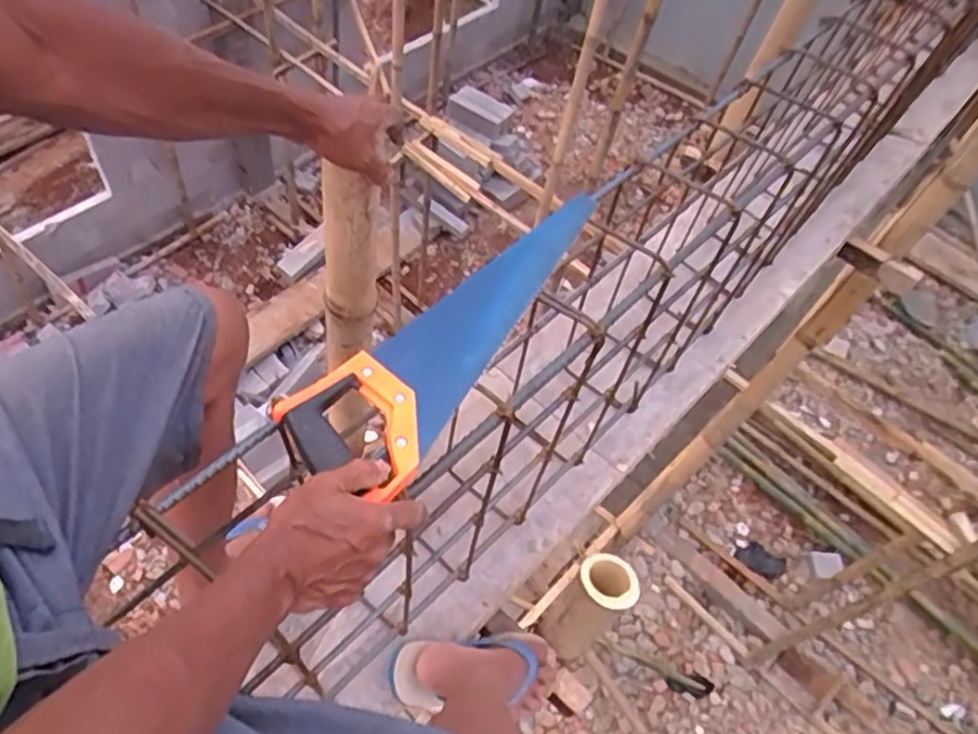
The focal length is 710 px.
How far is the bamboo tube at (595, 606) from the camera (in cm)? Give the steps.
Opposite edges: (546, 641), (628, 563)
Actual span: about 15.6 cm
Span in pixels = sqrt((628 - 546)^2 + (641 - 563)^2) = 113 px
Distance = focal length * actual span / span in pixels = 710 * 15.6 / 113 = 98.0 cm
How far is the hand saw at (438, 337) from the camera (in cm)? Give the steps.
Opposite edges: (272, 420), (594, 199)
Actual span: about 36.1 cm
Span in pixels = sqrt((594 - 272)^2 + (420 - 199)^2) = 391 px
Distance = focal length * actual span / span in pixels = 710 * 36.1 / 391 = 65.6 cm
